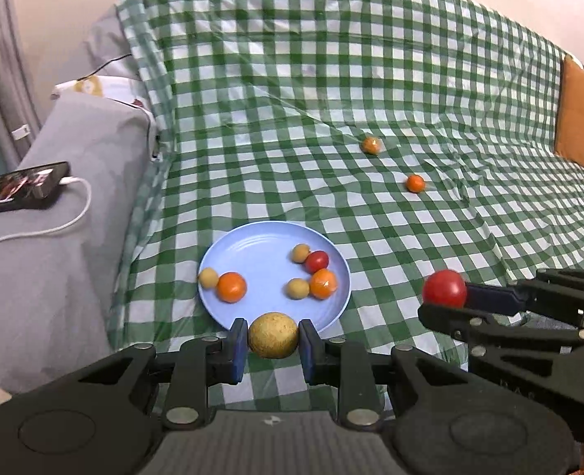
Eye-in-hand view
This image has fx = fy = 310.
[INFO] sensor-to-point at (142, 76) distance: 51.2 cm
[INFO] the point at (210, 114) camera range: 63.8 cm
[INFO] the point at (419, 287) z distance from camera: 41.8 cm
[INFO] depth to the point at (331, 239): 48.0 cm
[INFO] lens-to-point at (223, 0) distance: 52.7 cm
